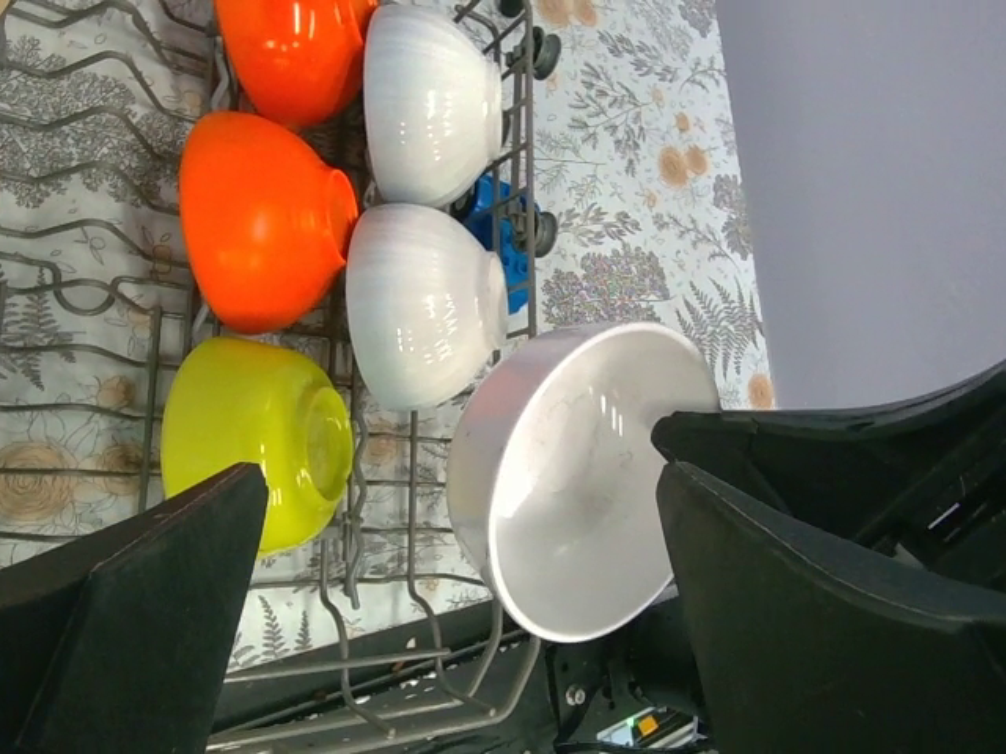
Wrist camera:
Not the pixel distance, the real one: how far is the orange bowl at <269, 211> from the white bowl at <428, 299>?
The distance is about 8.6 centimetres.
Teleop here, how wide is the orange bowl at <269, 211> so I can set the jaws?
Just about 7.7 centimetres.
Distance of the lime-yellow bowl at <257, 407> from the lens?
29.1 centimetres.
